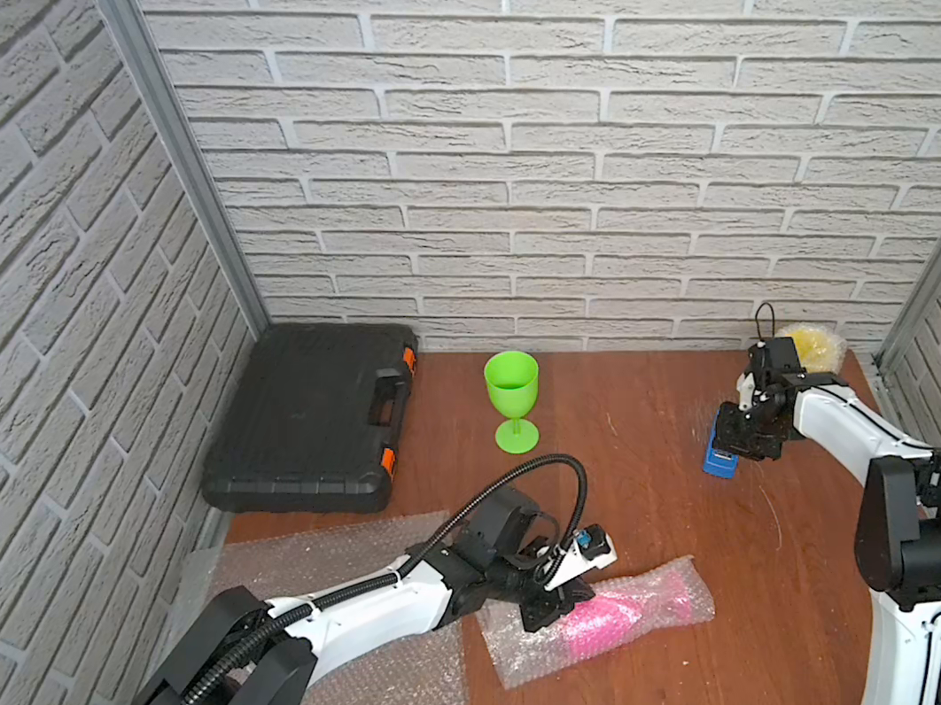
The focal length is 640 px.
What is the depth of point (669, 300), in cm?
117.5
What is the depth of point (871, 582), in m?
0.605
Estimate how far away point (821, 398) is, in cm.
73.3
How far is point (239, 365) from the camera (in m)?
1.133
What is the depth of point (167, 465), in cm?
92.7
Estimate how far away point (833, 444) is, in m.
0.697
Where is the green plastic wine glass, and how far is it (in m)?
(511, 375), 1.009 m
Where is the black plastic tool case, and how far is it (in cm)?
(312, 417), 103.3 cm
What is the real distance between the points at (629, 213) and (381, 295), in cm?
46.7
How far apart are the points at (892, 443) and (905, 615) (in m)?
0.161
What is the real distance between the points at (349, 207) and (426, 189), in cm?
13.4
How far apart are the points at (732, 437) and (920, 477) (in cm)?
34.4
